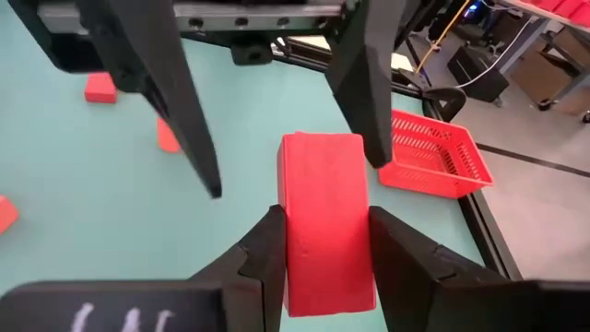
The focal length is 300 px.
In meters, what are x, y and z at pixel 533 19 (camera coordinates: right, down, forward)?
(1.931, -1.213, 2.419)

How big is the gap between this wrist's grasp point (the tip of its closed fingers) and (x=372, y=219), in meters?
0.020

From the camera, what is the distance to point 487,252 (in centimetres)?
36.5

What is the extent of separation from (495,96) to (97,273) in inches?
125.63

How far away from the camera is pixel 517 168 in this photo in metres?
2.153

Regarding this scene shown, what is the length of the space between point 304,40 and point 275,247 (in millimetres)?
541

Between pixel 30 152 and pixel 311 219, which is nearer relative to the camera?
pixel 311 219

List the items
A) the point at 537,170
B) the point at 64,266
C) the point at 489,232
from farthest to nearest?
the point at 537,170, the point at 489,232, the point at 64,266

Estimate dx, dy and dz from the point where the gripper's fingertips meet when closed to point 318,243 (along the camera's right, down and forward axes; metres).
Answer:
(-0.004, 0.005, -0.014)

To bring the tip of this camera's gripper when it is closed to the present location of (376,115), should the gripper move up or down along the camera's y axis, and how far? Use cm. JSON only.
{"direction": "up", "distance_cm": 4.0}

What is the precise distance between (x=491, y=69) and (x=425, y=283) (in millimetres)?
3190

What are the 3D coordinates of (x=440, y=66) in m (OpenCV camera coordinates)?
(1.375, -0.973, 2.848)

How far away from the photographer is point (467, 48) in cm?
285.6

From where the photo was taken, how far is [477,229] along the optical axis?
0.385 metres

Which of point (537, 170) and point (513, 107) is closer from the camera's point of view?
point (537, 170)

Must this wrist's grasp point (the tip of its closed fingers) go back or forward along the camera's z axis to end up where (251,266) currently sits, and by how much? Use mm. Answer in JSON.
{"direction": "back", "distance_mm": 46}

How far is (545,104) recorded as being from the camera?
292.0cm

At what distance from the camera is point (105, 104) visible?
349mm

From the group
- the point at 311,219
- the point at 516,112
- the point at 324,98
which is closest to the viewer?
the point at 311,219

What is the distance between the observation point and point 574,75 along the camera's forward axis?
279.6 centimetres

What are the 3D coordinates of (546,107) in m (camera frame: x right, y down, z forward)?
(2.471, -0.605, 2.933)

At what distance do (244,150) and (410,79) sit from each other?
38.3 centimetres

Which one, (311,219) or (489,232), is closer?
(311,219)

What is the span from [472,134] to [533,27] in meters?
1.110

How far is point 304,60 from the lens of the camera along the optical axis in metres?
0.516

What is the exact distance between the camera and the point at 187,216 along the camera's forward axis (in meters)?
0.295

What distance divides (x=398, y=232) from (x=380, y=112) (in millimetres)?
56
